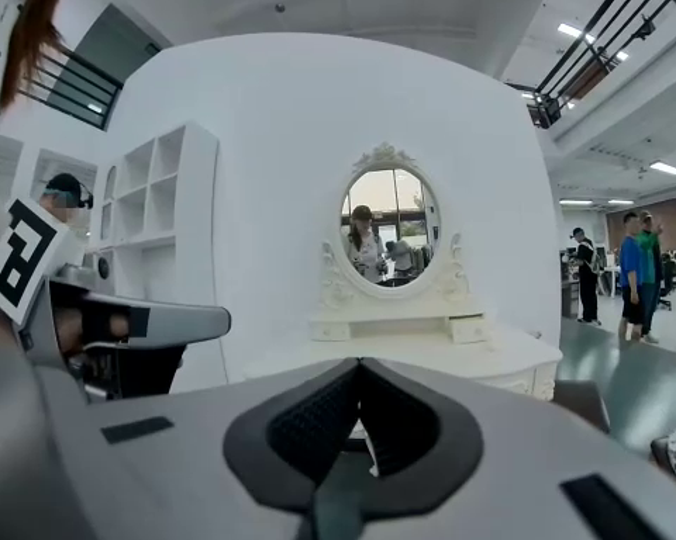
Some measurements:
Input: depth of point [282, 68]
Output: The camera sees point [282, 68] at a depth of 97.7 centimetres.
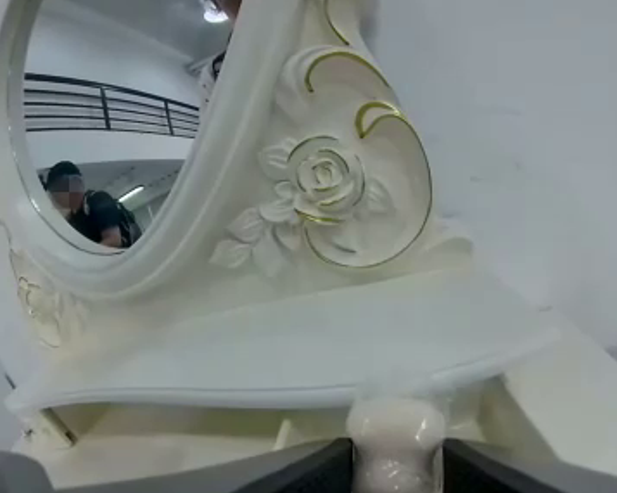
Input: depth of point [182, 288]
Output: The camera sees point [182, 288] at a depth of 28.4 centimetres.
